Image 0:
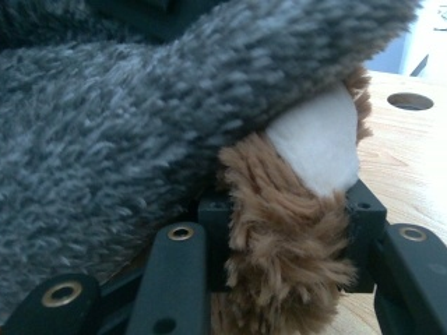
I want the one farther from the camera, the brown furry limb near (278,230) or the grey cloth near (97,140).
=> That would be the grey cloth.
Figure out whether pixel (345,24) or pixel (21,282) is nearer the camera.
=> The nearer one is pixel (345,24).
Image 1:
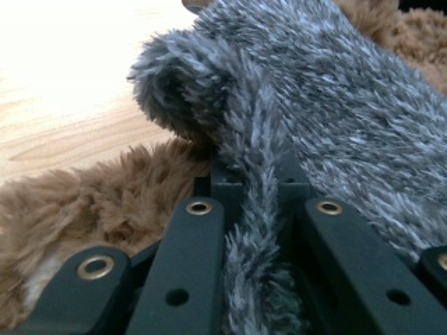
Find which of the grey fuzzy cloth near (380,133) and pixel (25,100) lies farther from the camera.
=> Pixel (25,100) lies farther out.
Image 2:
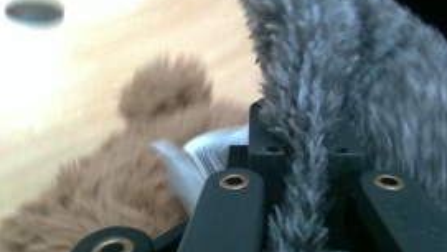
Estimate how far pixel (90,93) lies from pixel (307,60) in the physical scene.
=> Looks like 243 mm.
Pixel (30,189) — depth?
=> It's roughly 242 mm from the lens.
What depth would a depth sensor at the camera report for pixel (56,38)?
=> Somewhere near 338 mm.
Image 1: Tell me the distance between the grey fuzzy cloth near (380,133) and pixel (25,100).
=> ~225 mm
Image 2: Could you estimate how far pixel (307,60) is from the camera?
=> I'd estimate 98 mm.
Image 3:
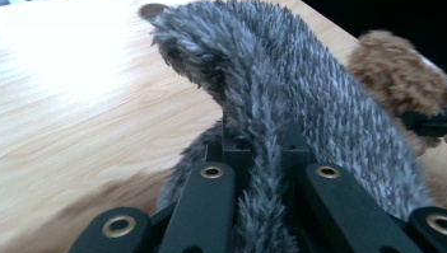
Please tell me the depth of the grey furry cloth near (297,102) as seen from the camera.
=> It's about 111 mm away.
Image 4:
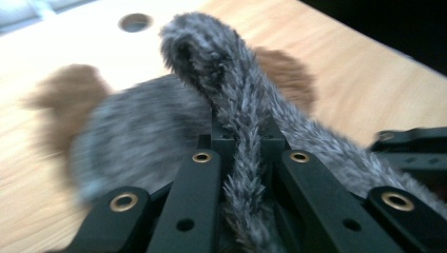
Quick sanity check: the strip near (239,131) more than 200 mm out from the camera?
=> Nope
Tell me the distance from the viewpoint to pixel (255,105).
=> Its depth is about 92 mm.
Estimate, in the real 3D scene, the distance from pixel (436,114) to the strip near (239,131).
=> Around 309 mm.
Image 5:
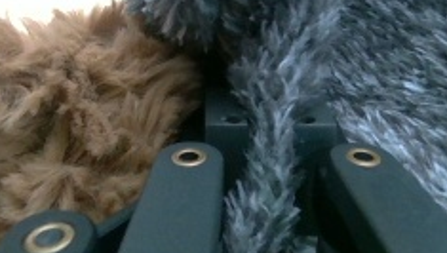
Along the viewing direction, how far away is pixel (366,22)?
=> I'd say 110 mm.
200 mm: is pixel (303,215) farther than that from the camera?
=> Nope
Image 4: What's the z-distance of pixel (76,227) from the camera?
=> 190 mm from the camera.
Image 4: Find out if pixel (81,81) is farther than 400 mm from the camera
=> Nope
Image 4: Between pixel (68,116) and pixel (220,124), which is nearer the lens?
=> Pixel (220,124) is closest.
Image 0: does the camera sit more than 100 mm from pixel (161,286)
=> Nope
